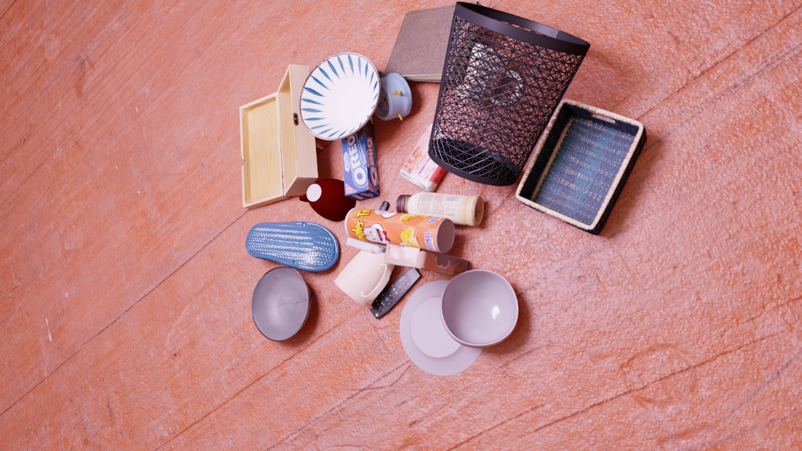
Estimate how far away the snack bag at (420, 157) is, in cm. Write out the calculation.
Edge pixels: (432, 125), (400, 175)
Real span ~ 11.3 cm
Span in pixels = sqrt((432 - 400)**2 + (175 - 125)**2) = 59 px
Focal length ~ 570 px
Depth = focal length * real span / span in pixels = 570 * 11.3 / 59 = 109.2 cm
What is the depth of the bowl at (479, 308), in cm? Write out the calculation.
Edge pixels: (479, 269), (479, 347)
Real span ~ 13.4 cm
Span in pixels = 347 - 269 = 78 px
Depth = focal length * real span / span in pixels = 570 * 13.4 / 78 = 97.9 cm
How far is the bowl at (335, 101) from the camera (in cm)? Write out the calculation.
Edge pixels: (339, 53), (339, 139)
Real span ~ 16.8 cm
Span in pixels = 139 - 53 = 86 px
Depth = focal length * real span / span in pixels = 570 * 16.8 / 86 = 111.3 cm
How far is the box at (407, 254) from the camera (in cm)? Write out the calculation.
Edge pixels: (346, 243), (469, 264)
Real span ~ 21.4 cm
Span in pixels = sqrt((469 - 346)**2 + (264 - 243)**2) = 125 px
Depth = focal length * real span / span in pixels = 570 * 21.4 / 125 = 97.6 cm
